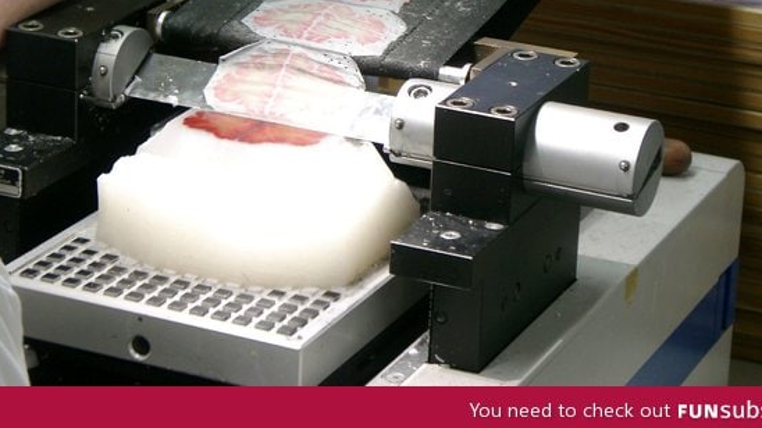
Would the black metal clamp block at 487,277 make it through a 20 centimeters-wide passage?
yes
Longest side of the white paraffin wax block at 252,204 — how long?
It measures roughly 16.1 centimeters.
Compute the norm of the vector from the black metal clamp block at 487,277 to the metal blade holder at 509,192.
Around 4.3 centimeters.
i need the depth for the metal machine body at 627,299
About 131.7 centimeters.
